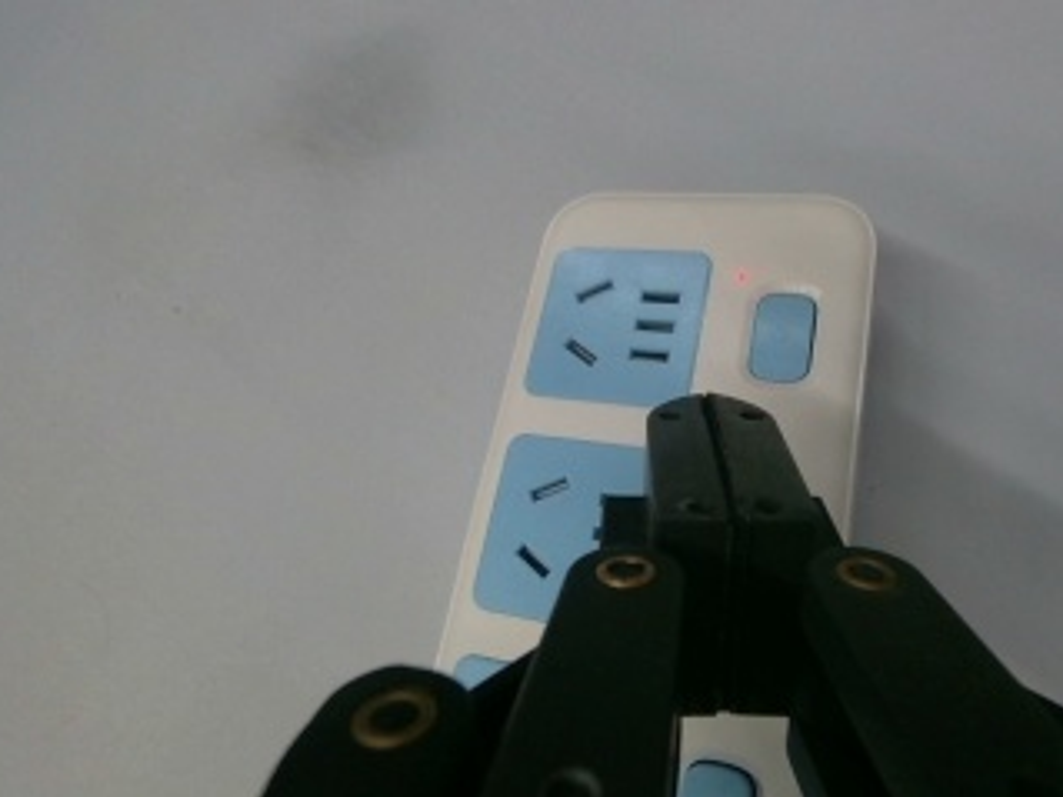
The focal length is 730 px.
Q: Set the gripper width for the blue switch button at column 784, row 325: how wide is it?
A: 0.4 inches.
